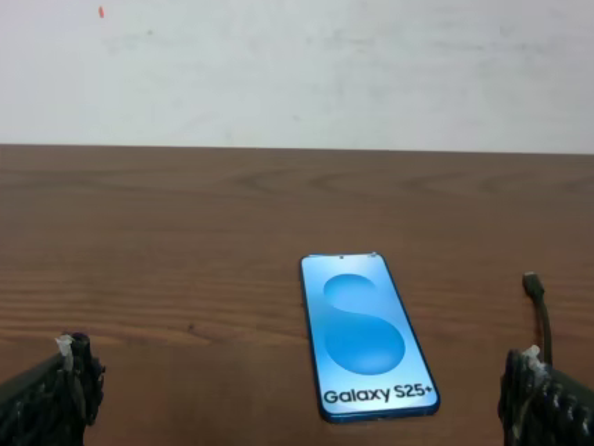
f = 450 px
pixel (x=255, y=432) distance to camera ... 26 cm
the phone at pixel (x=367, y=334) distance to camera ... 32 cm
shallower of pixel (x=393, y=427) and pixel (x=175, y=7) ... pixel (x=393, y=427)
Distance (the phone at pixel (x=367, y=334), pixel (x=346, y=435)) ... 7 cm
depth of pixel (x=82, y=255) ... 40 cm
distance camera to pixel (x=277, y=299) ... 36 cm
